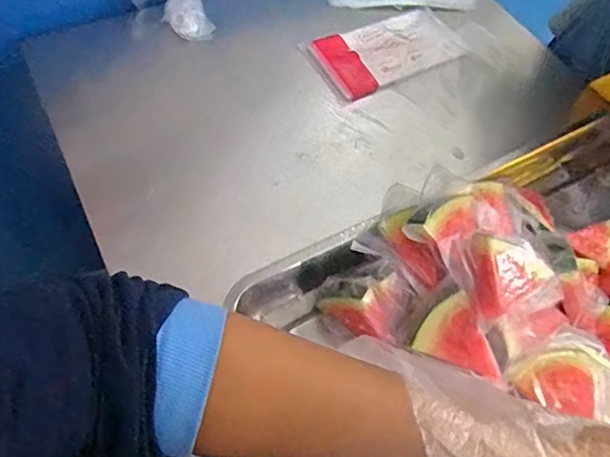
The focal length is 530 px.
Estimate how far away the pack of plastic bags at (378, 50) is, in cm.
74.7
